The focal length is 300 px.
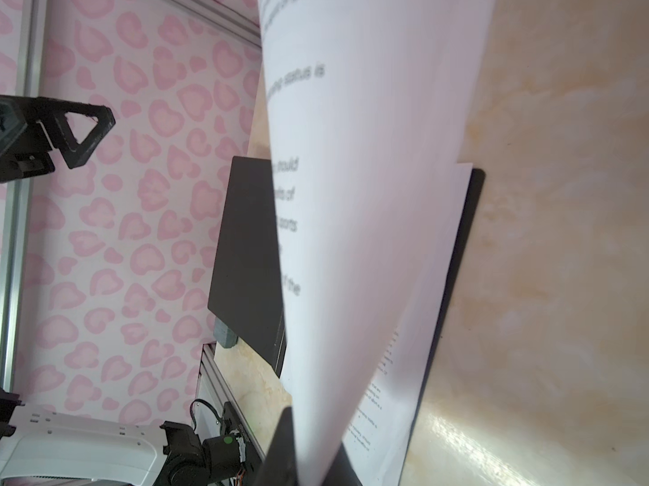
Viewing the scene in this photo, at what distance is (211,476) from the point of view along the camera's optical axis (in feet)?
1.507

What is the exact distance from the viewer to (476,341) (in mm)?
236

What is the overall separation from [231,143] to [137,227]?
0.944 ft

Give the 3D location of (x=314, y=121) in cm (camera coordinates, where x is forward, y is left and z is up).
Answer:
(6.4, 0.2, 2.4)

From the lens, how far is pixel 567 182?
0.675 ft

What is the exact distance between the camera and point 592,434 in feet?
0.592

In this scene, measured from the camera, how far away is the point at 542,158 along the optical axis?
219 mm

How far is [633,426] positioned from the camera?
6.65 inches

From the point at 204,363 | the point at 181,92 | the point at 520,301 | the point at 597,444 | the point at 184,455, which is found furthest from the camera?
the point at 204,363

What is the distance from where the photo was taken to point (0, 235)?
515mm

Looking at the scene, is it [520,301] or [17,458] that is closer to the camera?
[520,301]

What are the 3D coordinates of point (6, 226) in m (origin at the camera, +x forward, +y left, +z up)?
(0.494, 0.564, 0.027)

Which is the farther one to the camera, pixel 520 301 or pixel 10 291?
pixel 10 291

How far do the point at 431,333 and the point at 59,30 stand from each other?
0.768m

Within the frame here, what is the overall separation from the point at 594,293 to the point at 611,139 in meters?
0.086

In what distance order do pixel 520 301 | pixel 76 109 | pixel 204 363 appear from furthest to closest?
pixel 204 363
pixel 76 109
pixel 520 301

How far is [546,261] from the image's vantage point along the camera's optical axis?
0.208 meters

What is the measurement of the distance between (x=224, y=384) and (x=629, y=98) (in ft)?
2.281

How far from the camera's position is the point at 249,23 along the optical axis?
68.2 cm

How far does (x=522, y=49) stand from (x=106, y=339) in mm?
833

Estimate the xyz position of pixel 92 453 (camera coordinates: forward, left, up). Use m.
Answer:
(0.356, 0.296, -0.252)

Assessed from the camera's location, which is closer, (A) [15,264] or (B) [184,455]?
(B) [184,455]

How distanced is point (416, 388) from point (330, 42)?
26.8 centimetres
